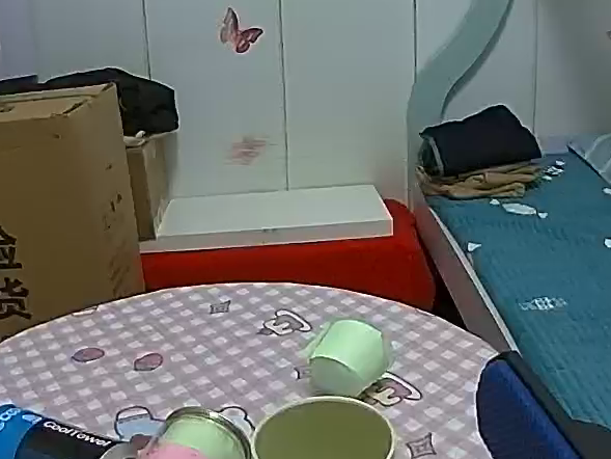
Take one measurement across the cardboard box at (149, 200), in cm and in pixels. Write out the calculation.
Actual span ≈ 27.8 cm
Edge pixels: (149, 136), (149, 239)
Apparent span = 239 − 136 = 103 px
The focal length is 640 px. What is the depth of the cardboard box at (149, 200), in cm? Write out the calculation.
Depth = focal length × actual span ÷ apparent span = 640 × 27.8 ÷ 103 = 172.7 cm
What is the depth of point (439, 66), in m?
1.817
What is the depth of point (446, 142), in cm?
167.1
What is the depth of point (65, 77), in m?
1.879
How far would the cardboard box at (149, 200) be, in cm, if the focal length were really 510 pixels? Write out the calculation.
Depth = focal length × actual span ÷ apparent span = 510 × 27.8 ÷ 103 = 137.7 cm
